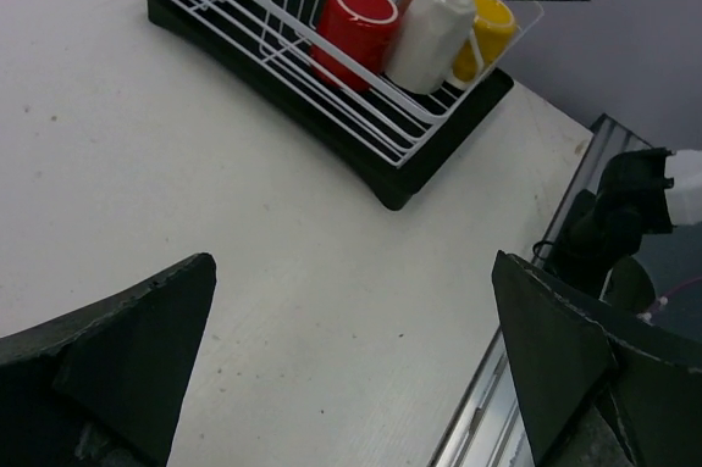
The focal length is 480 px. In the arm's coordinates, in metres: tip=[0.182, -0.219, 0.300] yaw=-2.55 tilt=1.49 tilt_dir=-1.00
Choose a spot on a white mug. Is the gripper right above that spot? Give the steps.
White mug: pixel (436, 24)
Going straight down, the gripper lands at: (257, 452)
Offset right in the picture: about 0.120 m
Offset up in the picture: about 0.397 m
Picture right, in the arm's axes = (cos(yaw), sin(yaw)) = (cos(-2.55), sin(-2.55)) = (-0.830, -0.558)
Picture up, in the arm's axes = (-sin(yaw), cos(yaw)) = (0.558, -0.830)
Move = offset right * picture right + offset up * picture up = 0.120 * (-0.830, -0.558) + 0.397 * (0.558, -0.830) = (0.122, -0.396) m
New position = tip + move = (0.182, -0.219) + (0.122, -0.396) = (0.304, -0.615) m
Distance to move = sqrt(0.122^2 + (-0.396)^2) = 0.414 m
Lined up (within 0.02 m)? 0.414 >= 0.02, so no
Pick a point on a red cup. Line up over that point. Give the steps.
Red cup: pixel (360, 17)
Going straight down, the gripper lands at: (257, 452)
Offset right in the picture: about 0.036 m
Offset up in the picture: about 0.375 m
Picture right, in the arm's axes = (cos(yaw), sin(yaw)) = (cos(-2.55), sin(-2.55)) = (-0.830, -0.558)
Picture up, in the arm's axes = (-sin(yaw), cos(yaw)) = (0.558, -0.830)
Move = offset right * picture right + offset up * picture up = 0.036 * (-0.830, -0.558) + 0.375 * (0.558, -0.830) = (0.179, -0.331) m
New position = tip + move = (0.182, -0.219) + (0.179, -0.331) = (0.361, -0.550) m
Distance to move = sqrt(0.179^2 + (-0.331)^2) = 0.376 m
Lined up to begin with (within 0.02 m)? 0.376 >= 0.02, so no
